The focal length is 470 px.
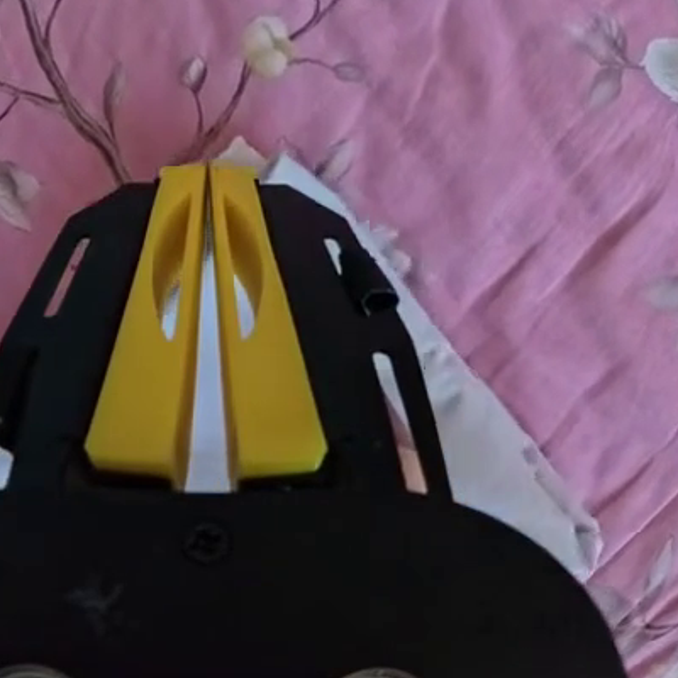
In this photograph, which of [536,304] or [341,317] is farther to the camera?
[536,304]

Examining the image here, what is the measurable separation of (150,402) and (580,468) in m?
0.203

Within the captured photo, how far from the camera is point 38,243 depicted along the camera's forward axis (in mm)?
213

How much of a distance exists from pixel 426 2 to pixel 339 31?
4.1 cm

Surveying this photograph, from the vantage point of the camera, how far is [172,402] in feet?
0.226

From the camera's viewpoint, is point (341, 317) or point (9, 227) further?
point (9, 227)

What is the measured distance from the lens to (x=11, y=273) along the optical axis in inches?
8.65

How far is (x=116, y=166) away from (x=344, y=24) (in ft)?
0.419

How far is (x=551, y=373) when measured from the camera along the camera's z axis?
20.2 cm

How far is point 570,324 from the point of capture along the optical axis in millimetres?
197

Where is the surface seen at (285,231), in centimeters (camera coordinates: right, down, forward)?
(-1.1, -2.2, 9.6)

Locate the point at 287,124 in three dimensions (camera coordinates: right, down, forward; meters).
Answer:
(-0.019, -0.088, 0.183)

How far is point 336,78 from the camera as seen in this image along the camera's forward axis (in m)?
0.179

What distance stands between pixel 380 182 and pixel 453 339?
0.232 feet

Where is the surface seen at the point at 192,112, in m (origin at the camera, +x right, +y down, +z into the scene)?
(-0.064, -0.099, 0.186)

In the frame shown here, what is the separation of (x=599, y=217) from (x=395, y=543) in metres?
0.176

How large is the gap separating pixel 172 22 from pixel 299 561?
0.734ft

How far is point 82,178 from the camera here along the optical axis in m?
0.201

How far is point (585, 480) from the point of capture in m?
0.210

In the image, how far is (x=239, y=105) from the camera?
18.3cm
